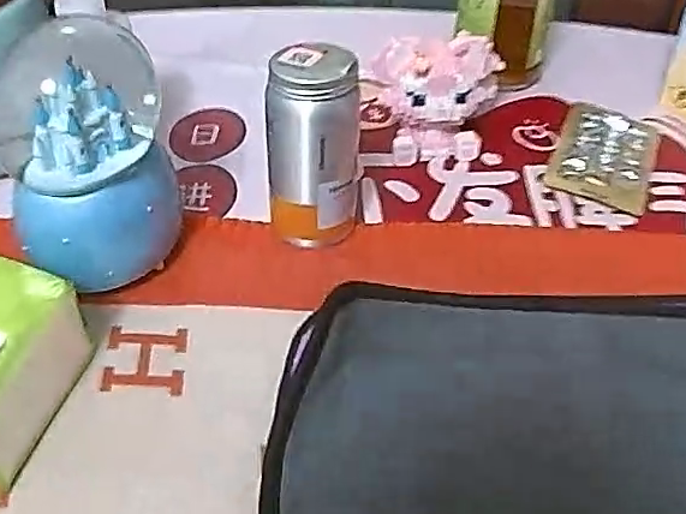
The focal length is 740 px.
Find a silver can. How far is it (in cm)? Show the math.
Position in the image: (312, 147)
Endpoints: (266, 144), (358, 143)
Span in the image = √((358 - 266)² + (144 - 143)²) = 92 px
Real span ≈ 5.1 cm
Depth = focal length × real span / span in the image = 740 × 5.1 / 92 = 41.0 cm
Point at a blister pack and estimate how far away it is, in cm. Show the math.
Position in the image: (610, 159)
Endpoints: (555, 142), (650, 172)
Span in the image = √((650 - 555)² + (172 - 142)²) = 100 px
Real span ≈ 7.3 cm
Depth = focal length × real span / span in the image = 740 × 7.3 / 100 = 54.0 cm
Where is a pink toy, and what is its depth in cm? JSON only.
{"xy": [436, 81], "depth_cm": 45.5}
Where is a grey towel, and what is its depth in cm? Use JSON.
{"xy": [550, 465], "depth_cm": 35.1}
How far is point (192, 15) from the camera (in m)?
0.613
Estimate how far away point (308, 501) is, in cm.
31.8
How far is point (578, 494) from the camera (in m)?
0.342
